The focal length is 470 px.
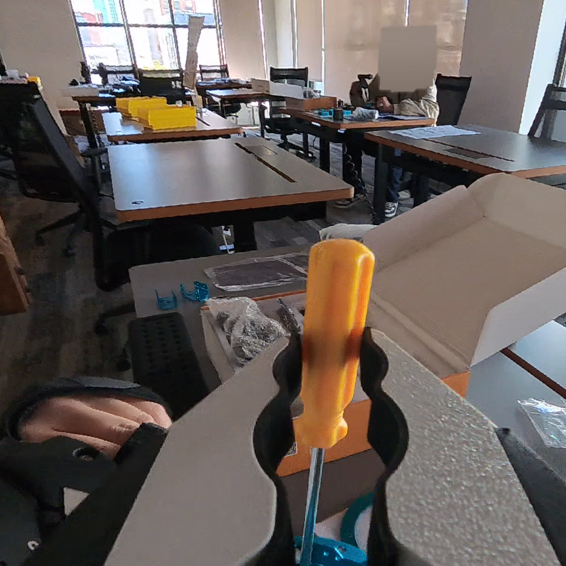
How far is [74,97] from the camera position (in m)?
5.35

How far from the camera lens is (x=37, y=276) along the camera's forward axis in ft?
10.37

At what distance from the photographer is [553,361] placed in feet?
2.46

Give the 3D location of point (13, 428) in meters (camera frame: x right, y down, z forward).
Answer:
(-0.122, 0.071, 0.226)

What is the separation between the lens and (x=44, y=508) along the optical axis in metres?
0.20

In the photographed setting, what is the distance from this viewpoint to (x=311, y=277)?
132 mm

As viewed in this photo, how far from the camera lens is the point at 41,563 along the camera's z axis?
0.222 feet

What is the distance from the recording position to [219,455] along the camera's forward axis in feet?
0.28

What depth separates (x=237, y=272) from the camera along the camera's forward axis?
45.80 inches

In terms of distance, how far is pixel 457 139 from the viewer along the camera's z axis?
254.6 centimetres

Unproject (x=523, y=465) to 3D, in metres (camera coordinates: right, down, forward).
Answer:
(0.044, 0.033, 0.076)
